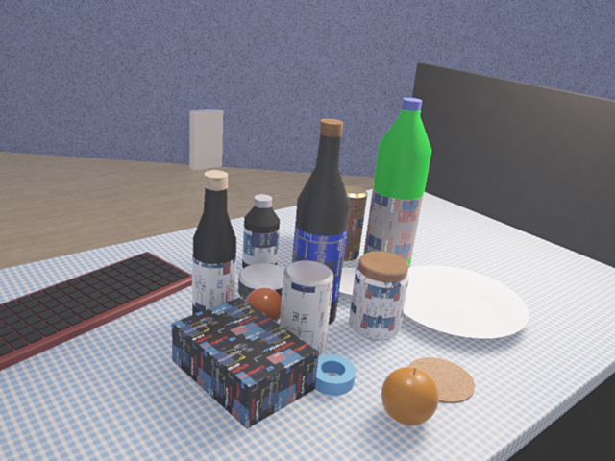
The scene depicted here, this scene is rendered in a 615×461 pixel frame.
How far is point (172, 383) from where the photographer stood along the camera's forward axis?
684 millimetres

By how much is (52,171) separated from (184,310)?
3.284 meters

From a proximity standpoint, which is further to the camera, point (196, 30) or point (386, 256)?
point (196, 30)

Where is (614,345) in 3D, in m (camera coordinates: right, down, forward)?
(0.472, 0.177, 0.849)

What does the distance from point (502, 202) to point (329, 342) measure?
2.221 ft

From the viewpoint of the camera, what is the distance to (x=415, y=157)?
2.906ft

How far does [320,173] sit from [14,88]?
3785 millimetres

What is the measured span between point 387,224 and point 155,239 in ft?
1.448

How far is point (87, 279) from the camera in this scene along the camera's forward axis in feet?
2.831

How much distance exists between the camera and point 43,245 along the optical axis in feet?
8.918

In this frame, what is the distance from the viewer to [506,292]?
0.936 metres

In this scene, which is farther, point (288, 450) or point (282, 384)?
point (282, 384)

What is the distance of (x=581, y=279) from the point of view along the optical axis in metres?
1.051

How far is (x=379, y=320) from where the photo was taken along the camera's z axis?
78.5 cm

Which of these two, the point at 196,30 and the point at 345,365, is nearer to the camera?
the point at 345,365

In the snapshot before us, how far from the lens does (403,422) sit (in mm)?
633

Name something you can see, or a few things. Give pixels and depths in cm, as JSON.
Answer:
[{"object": "jar", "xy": [379, 295], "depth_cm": 77.0}, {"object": "bottle", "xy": [399, 184], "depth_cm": 90.4}]

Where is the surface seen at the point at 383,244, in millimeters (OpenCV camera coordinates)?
(131, 24, 950)
